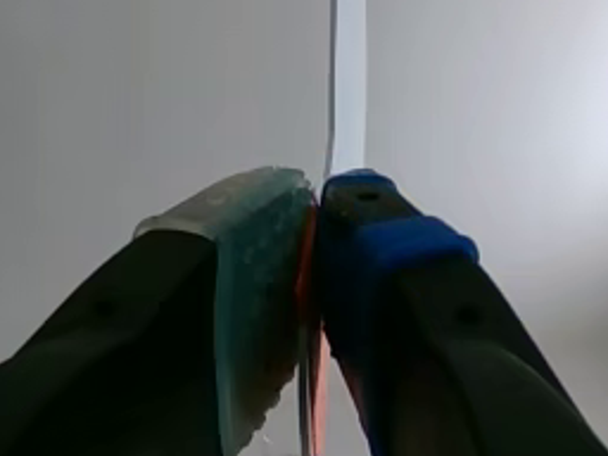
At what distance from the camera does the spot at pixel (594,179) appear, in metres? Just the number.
1.69
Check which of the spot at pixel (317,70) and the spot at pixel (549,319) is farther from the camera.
spot at pixel (549,319)
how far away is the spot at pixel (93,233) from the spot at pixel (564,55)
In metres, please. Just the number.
0.80
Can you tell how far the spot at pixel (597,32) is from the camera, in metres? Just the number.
1.32
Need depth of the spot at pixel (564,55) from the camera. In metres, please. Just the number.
1.35
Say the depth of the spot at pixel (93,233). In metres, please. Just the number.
1.56
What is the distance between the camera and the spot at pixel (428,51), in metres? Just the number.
1.30
